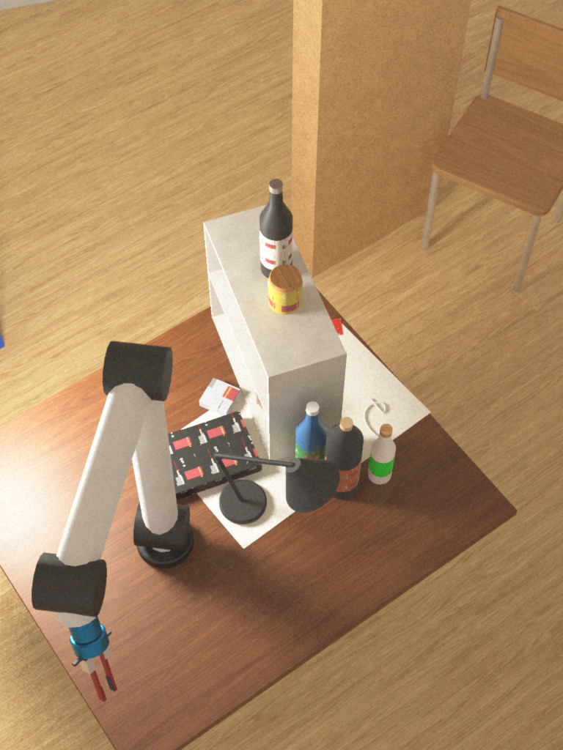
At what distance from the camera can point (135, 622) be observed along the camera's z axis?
2.77 meters

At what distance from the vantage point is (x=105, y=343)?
4199mm

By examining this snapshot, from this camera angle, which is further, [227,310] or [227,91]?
[227,91]

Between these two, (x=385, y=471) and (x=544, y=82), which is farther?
(x=544, y=82)

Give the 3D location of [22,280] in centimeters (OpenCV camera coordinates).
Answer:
(-96.0, -35.2, 435.0)

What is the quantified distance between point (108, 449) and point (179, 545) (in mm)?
605

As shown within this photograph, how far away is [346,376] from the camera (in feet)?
10.29

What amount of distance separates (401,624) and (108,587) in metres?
1.17

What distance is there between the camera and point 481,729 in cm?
347.0

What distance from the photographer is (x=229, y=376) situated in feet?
10.30

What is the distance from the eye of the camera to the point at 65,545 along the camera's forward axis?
86.31 inches

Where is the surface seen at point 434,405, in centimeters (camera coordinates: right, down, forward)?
(52.9, 10.5, 406.3)

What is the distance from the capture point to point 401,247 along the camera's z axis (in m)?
4.43

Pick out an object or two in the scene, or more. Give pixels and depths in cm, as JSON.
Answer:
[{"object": "book", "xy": [201, 450], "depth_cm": 298.0}]

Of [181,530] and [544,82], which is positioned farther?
[544,82]

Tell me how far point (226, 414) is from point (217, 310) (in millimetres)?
335

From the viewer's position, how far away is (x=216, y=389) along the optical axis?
308.5 cm

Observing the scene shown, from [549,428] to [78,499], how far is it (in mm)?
2221
